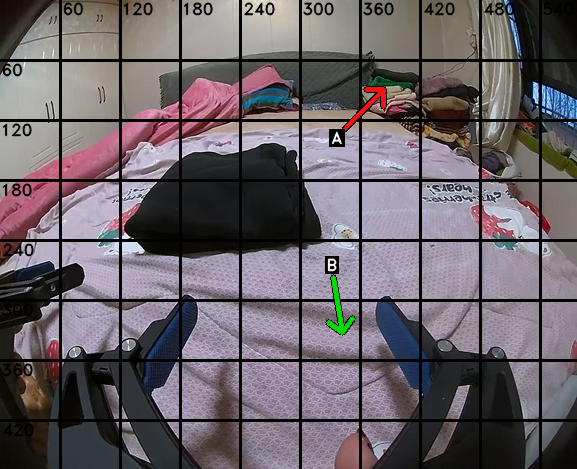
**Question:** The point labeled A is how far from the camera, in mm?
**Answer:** 1276 mm, roughly.

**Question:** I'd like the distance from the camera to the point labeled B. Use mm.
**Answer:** Roughly 138 mm.

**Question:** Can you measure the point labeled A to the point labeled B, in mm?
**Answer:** Close to 1777 mm.

